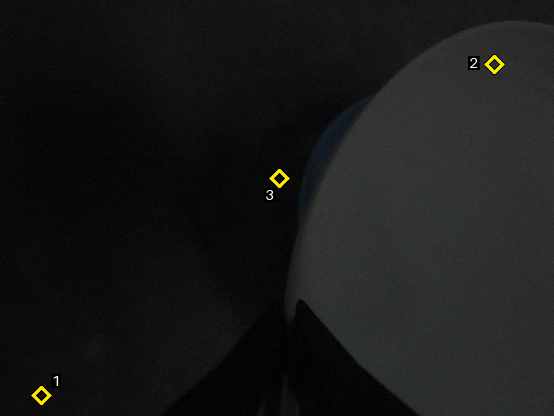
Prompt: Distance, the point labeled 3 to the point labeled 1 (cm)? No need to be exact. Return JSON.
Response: {"result_cm": 17}

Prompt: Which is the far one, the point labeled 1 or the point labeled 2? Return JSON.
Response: {"result": "point labeled 1"}

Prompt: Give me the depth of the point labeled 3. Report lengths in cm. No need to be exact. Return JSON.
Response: {"result_cm": 28}

